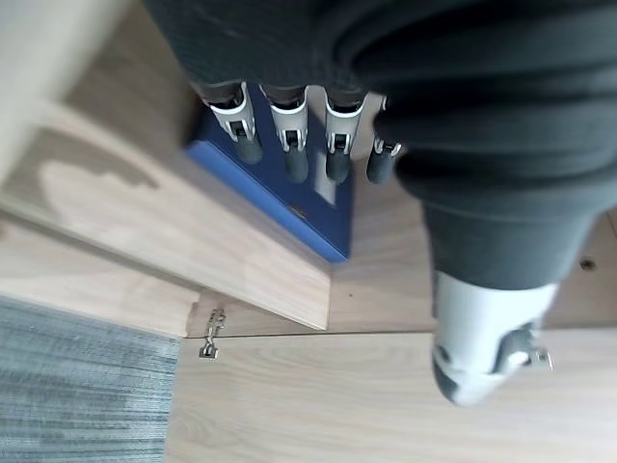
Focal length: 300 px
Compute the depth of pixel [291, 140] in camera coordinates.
16.1 cm, roughly.
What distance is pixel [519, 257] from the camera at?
Roughly 6.1 cm from the viewpoint.
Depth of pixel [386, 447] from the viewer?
It's about 38.2 cm away.
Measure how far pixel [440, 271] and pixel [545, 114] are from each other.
Somewhere around 4.3 cm.
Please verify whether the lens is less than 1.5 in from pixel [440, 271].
no
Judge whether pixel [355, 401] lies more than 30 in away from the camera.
no
